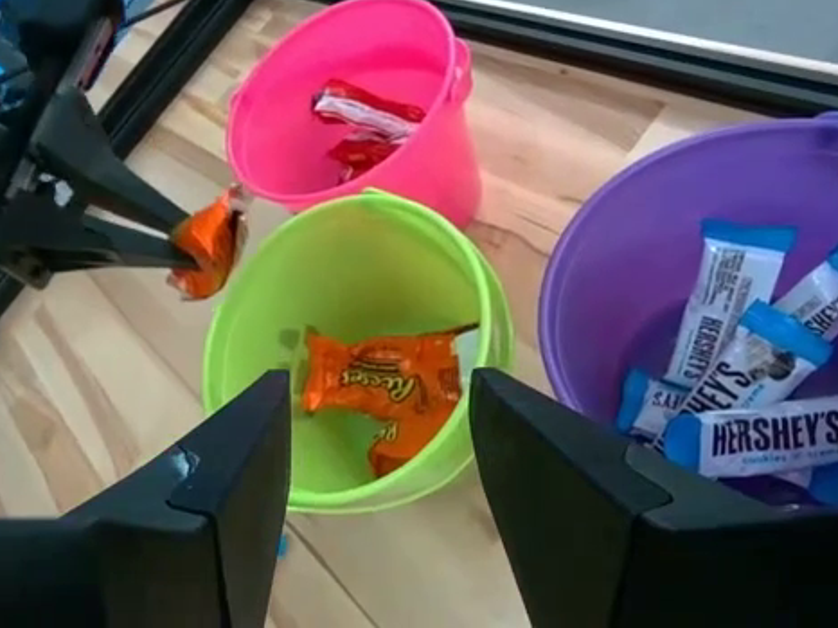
Which direction, left or right, aligns the end effector with the purple cup located at (817, 175)?
Right.
Say whether the green cup located at (365, 270) is less than 50 cm from the pincer tips.
Yes.
Measured only along the gripper's pointing direction, how far away from the fingertips is the purple cup located at (817, 175) (cm)?
12.7 cm.
